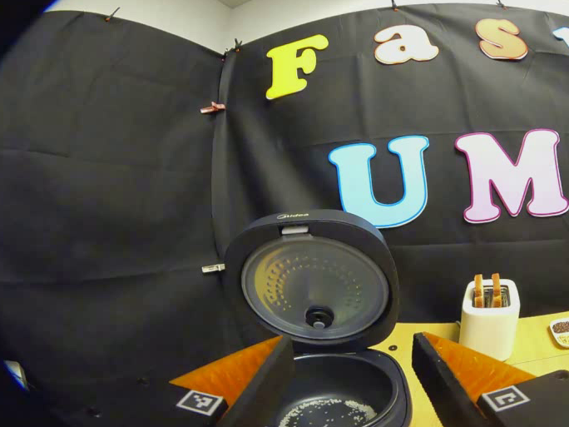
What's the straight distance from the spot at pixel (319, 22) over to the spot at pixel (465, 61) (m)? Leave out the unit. 0.713
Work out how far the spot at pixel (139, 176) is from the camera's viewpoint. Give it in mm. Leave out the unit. 834
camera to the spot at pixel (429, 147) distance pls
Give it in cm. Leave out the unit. 72.0
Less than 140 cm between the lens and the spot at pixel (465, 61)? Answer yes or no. yes
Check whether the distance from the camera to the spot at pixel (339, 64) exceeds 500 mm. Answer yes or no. yes
